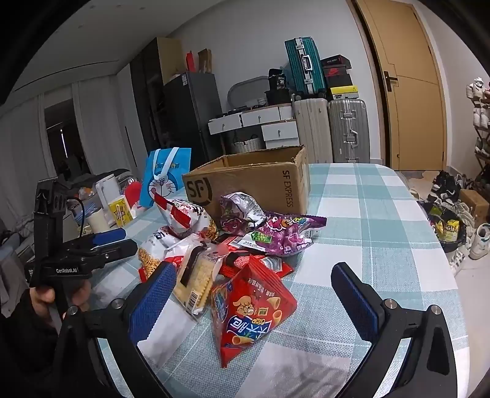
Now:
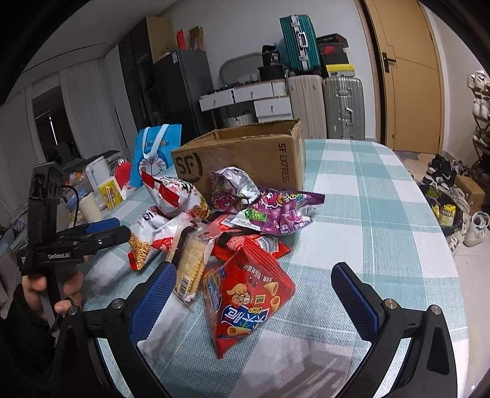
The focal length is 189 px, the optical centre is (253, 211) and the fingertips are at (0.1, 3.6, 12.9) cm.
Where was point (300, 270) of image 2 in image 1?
[302, 288]
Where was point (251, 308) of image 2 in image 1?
[255, 319]
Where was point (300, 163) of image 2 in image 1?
[303, 188]
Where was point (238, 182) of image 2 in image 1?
[245, 206]
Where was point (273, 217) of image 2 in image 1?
[277, 239]
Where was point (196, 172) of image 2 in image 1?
[206, 196]
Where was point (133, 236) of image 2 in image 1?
[145, 253]
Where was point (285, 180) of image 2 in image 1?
[289, 204]
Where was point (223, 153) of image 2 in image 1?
[232, 179]
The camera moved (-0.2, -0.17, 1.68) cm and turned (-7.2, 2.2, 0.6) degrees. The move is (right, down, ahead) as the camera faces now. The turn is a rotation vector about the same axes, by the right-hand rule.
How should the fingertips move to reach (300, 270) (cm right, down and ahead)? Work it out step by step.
Same point in image 1: (302, 288)
Lens distortion: small
Without the rotation = (302, 288) rotated by (7.2, -2.2, -0.6) degrees = (293, 261)
Disparity in y = 261 − 270 = -9 px, too small to triangulate
Depth ≈ 18.5 cm
Right of the camera ≈ 4.9 cm
Down from the camera ≈ 6.1 cm
From the fingertips = (right, down, depth) − fingertips = (4.9, 6.1, 18.5) − (0.1, 3.6, 12.9) = (4.8, 2.5, 5.6) cm
Between the fingers? no
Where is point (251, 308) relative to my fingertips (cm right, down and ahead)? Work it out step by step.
Same point in image 1: (255, 319)
Lens distortion: too large to triangulate
Depth ≈ 11.7 cm
Right of the camera ≈ -0.1 cm
Down from the camera ≈ 6.6 cm
From the fingertips = (right, down, depth) − fingertips = (-0.1, 6.6, 11.7) − (0.1, 3.6, 12.9) = (-0.2, 3.0, -1.2) cm
Between the fingers? no
